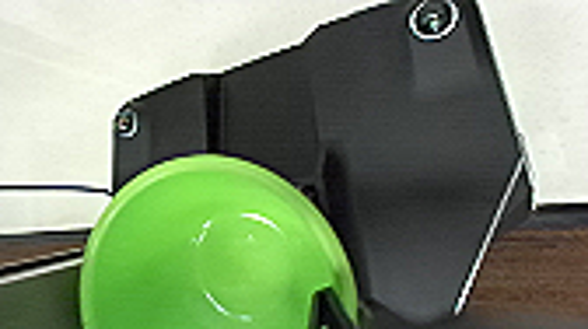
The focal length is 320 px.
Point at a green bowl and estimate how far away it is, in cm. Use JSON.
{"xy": [211, 250], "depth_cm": 17.5}
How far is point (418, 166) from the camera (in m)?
0.38
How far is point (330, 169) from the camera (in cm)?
41.1
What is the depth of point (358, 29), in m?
0.43
